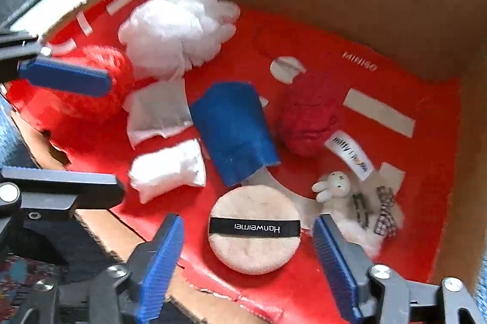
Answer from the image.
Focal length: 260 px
(1) If the items were listed from top to bottom as they appear in the image, would the red yarn ball come after the beige powder puff?
Solution: no
(2) If a level laser beam moves downward across the image from its top, which of the red yarn ball or the beige powder puff does it cross first?
Solution: the red yarn ball
